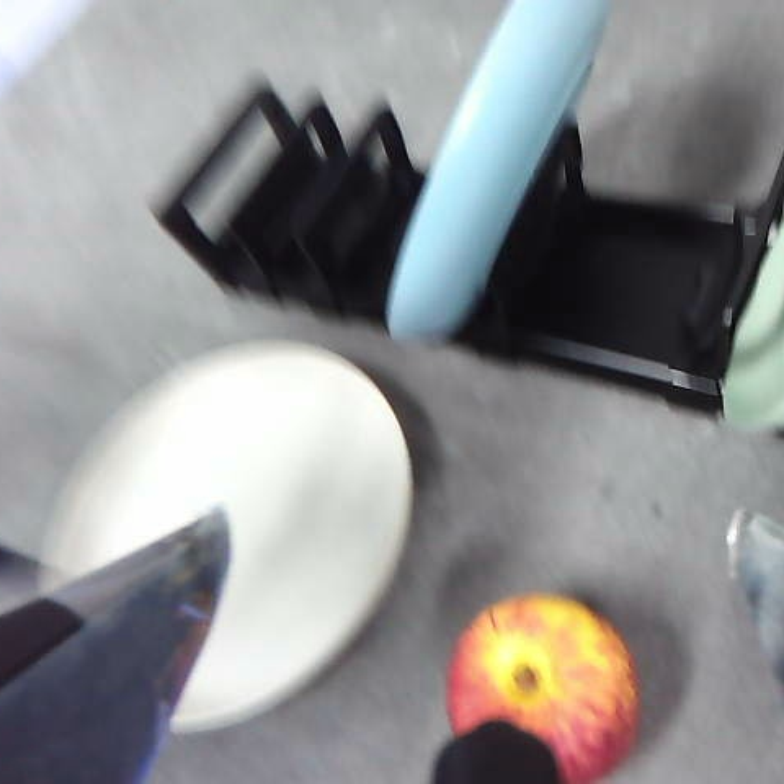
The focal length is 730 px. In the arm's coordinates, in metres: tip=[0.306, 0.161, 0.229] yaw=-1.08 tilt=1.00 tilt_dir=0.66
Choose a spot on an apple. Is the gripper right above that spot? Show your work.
Apple: at (539, 665)
Going straight down, the gripper lands at: (591, 707)
Gap right in the picture ~ -0.018 m
Gap up in the picture ~ 0.014 m
Picture right, in the arm's axes = (cos(yaw), sin(yaw)) = (cos(-1.08), sin(-1.08)) = (0.471, -0.882)
Picture up, in the arm's axes = (-sin(yaw), cos(yaw)) = (0.882, 0.471)
Move = gap right * picture right + gap up * picture up = -0.018 * (0.471, -0.882) + 0.014 * (0.882, 0.471) = (0.004, 0.022) m
New position = tip + move = (0.306, 0.161) + (0.004, 0.022) = (0.310, 0.183) m
Length of the move = sqrt(0.004**2 + 0.022**2) = 0.022 m
Lined up (within 0.02 m)? 0.022 >= 0.02, so no
